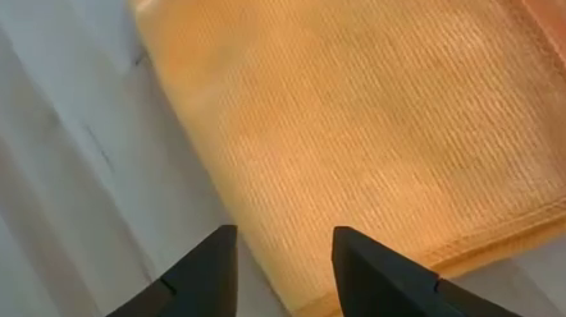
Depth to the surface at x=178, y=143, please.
20.9 cm
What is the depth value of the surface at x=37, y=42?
24.3 cm
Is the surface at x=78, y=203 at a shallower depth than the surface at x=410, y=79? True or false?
False
